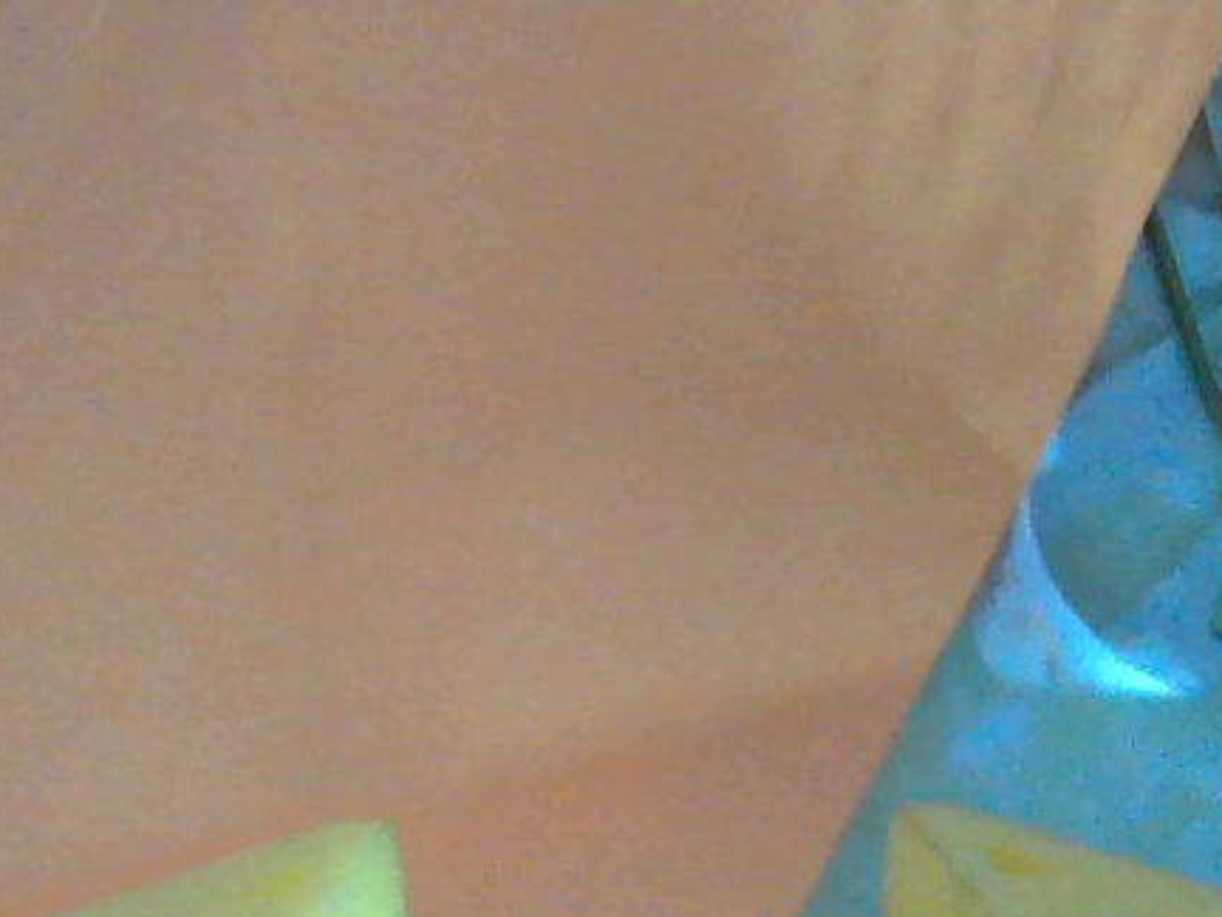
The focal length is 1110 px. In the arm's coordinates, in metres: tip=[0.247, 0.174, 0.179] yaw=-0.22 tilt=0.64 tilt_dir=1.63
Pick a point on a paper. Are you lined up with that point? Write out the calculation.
Paper: pixel (420, 281)
Where the gripper would land if it went straight down: (792, 714)
Offset right in the picture ~ -0.091 m
Offset up in the picture ~ 0.112 m
Picture right, in the arm's axes = (cos(yaw), sin(yaw)) = (cos(-0.22), sin(-0.22)) = (0.976, -0.218)
Picture up, in the arm's axes = (-sin(yaw), cos(yaw)) = (0.218, 0.976)
Move = offset right * picture right + offset up * picture up = -0.091 * (0.976, -0.218) + 0.112 * (0.218, 0.976) = (-0.064, 0.129) m
New position = tip + move = (0.247, 0.174) + (-0.064, 0.129) = (0.183, 0.303) m
Length of the move = sqrt((-0.064)**2 + 0.129**2) = 0.144 m
Lined up (within 0.02 m)? 0.144 >= 0.02, so no
